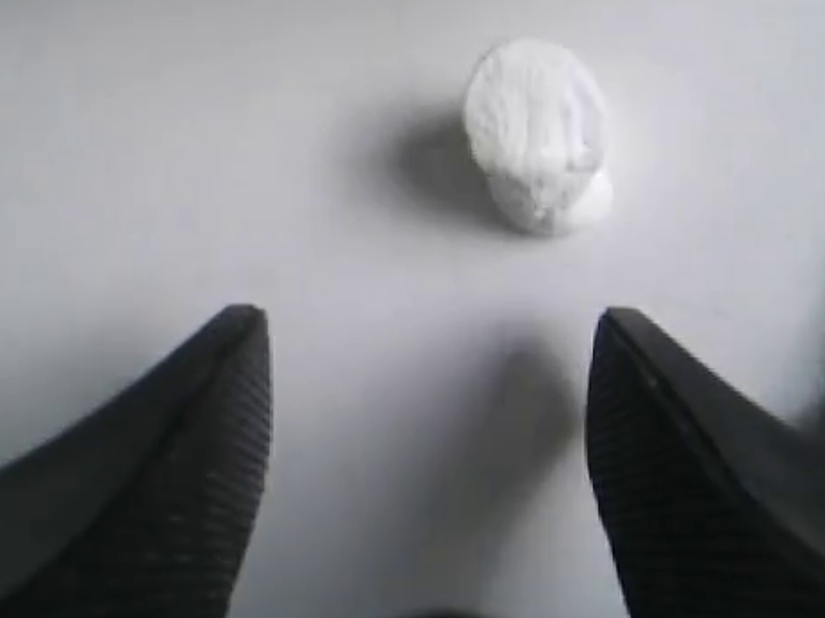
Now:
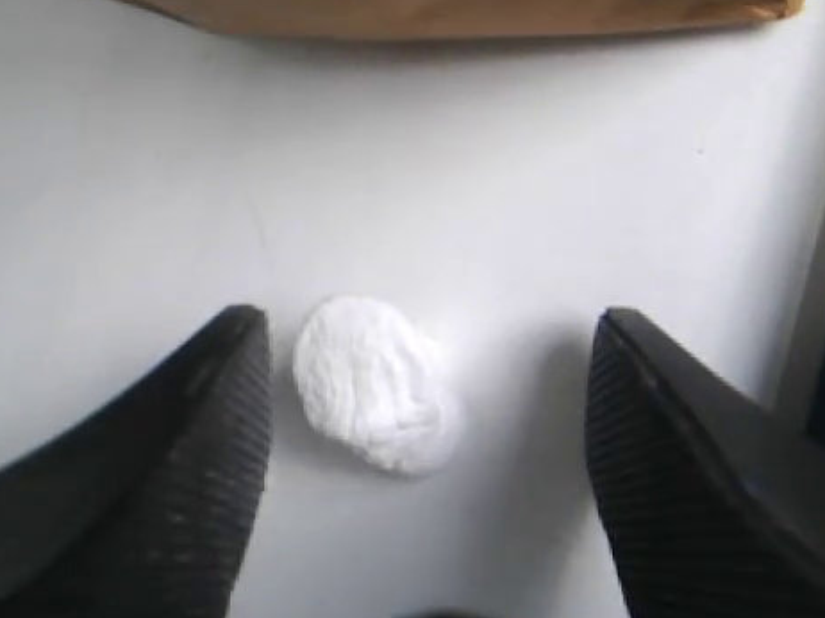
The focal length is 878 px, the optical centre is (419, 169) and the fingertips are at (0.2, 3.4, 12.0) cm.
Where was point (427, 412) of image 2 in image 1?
[595, 159]
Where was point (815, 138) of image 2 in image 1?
out of view
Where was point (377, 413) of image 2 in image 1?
[550, 149]
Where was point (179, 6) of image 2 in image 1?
out of view
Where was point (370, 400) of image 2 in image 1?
[543, 138]
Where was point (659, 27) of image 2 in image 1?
out of view
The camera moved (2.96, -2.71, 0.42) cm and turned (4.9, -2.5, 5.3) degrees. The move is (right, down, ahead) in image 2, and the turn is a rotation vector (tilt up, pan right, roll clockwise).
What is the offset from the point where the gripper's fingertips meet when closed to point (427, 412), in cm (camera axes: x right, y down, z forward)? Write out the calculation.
In image 1: (595, 159)
Lens distortion: small
Corrected for the turn = (595, 159) rotated by (-4.9, 2.5, -5.3) degrees = (637, 216)
Disparity in x = 637 − 427 = 210 px
Pixels from centre = 637 − 419 = 218 px
Depth = (focal length × move right − pixels from centre × move ahead) ÷ disparity = (878 × 2.96 − 218 × 0.42) ÷ 210 = (2598.88 − 91.56) ÷ 210 = 2507.32 ÷ 210 = 11.9 cm
Right of the camera = (x − centre x) × depth ÷ focal length = (427 − 419) × 11.9 ÷ 878 = 0.1 cm
Down from the camera = (y − centre y) × depth ÷ focal length = (412 − 169) × 11.9 ÷ 878 = 3.3 cm
Offset = (right, down, depth) − fingertips = (0.1, 3.3, 11.9) − (0.2, 3.4, 12.0) = (-0.1, -0.1, -0.1) cm
Would closing now pinch that exact spot? yes
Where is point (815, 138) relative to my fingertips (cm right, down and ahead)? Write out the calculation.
In image 1: out of view, so can't triangulate
Depth ≈ 12.4 cm
Right of the camera = (x − centre x) × depth ÷ focal length = (815 − 419) × 12.4 ÷ 878 = 5.6 cm
Down from the camera = (y − centre y) × depth ÷ focal length = (138 − 169) × 12.4 ÷ 878 = -0.4 cm
Offset = (right, down, depth) − fingertips = (5.6, -0.4, 12.4) − (0.2, 3.4, 12.0) = (5.4, -3.8, 0.4) cm
Would closing now pinch that exact spot? no
